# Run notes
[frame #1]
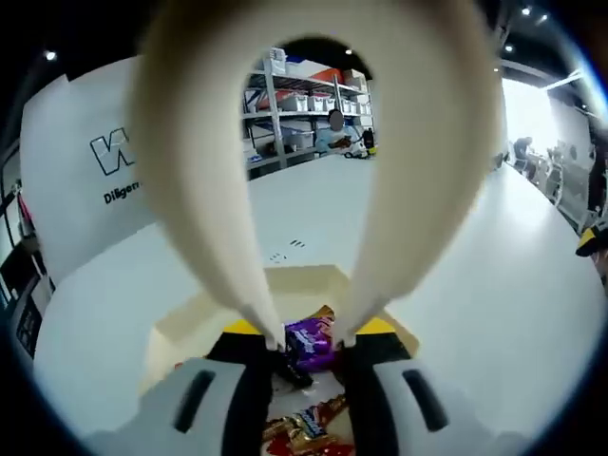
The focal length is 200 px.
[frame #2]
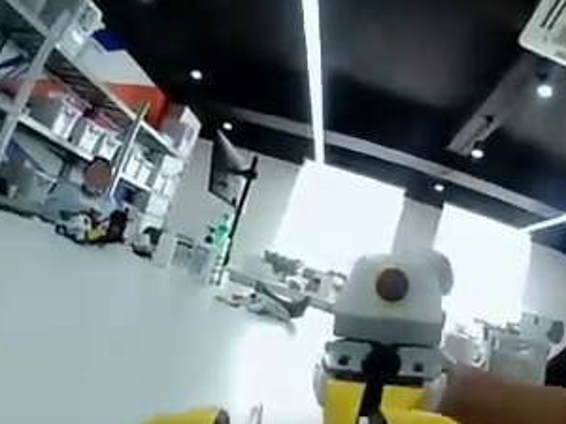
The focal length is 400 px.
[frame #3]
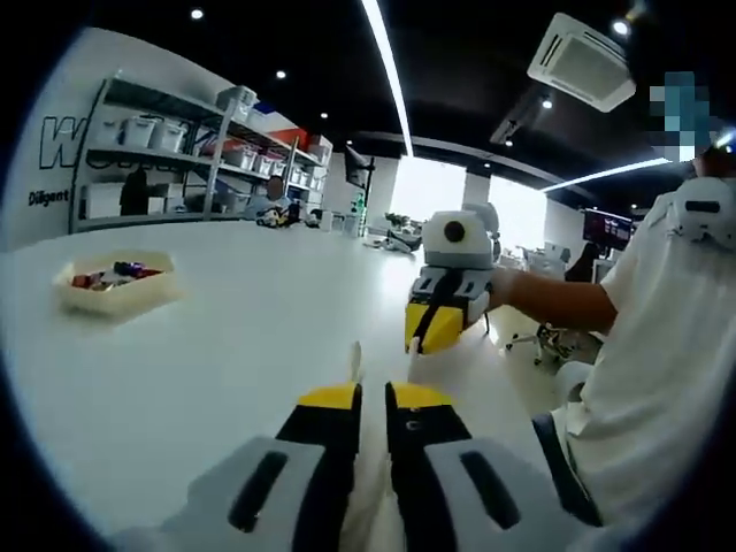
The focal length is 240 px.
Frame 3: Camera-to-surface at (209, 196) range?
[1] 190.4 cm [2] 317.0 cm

1

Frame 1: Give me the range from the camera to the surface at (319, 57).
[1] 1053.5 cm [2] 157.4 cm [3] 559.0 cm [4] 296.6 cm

4

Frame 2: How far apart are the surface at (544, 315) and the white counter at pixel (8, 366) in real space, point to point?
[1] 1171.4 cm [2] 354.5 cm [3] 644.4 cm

3

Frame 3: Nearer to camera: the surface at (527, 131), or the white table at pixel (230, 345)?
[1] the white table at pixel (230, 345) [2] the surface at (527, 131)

1

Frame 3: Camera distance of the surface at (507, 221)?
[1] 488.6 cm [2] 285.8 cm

1

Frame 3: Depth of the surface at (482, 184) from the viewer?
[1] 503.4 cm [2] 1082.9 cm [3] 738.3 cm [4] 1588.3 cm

1

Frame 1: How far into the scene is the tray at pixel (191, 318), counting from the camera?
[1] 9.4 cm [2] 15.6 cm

2

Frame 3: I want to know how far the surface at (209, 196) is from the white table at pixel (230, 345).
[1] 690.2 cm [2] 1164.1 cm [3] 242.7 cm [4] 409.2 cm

3

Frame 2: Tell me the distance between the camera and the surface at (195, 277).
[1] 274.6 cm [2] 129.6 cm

2

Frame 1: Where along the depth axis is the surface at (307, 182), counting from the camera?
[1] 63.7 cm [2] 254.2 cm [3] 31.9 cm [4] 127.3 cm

1

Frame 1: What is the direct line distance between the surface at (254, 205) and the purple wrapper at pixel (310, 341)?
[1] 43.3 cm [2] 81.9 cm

1

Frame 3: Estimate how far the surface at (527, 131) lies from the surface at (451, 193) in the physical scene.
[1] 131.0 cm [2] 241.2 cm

2

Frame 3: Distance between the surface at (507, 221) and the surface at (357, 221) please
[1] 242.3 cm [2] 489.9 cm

2

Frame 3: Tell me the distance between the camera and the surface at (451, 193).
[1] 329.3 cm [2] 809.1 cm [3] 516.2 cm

3

